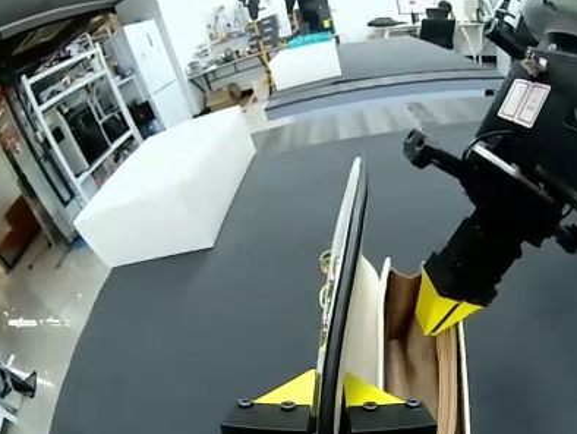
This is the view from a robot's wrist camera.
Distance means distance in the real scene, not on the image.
How far is it from the point at <428, 176> over to the point at <520, 175>? -> 0.450 meters
How far is it from the point at <126, 299> over to the point at <566, 398>? -> 0.687 meters
How far is it from the point at <267, 43> over to the point at <117, 71>? -> 2.322 meters
I want the one farther from the camera, the point at <428, 176> or the point at <117, 71>. -> The point at <117, 71>
